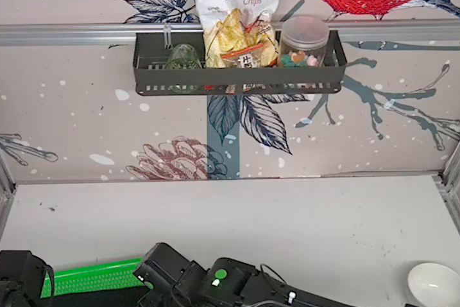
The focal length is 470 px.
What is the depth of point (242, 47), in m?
0.858
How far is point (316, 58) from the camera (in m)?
0.893
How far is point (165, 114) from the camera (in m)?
1.156
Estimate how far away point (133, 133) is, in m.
1.184
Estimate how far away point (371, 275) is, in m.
1.038
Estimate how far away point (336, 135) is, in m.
1.211
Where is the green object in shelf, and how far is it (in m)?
(183, 59), 0.962 m
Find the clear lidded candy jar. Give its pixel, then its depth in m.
(303, 38), 0.833 m
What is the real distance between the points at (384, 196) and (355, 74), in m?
0.332
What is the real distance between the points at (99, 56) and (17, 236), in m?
0.474
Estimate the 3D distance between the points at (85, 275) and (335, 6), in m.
0.753
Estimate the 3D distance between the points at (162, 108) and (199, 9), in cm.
33.9
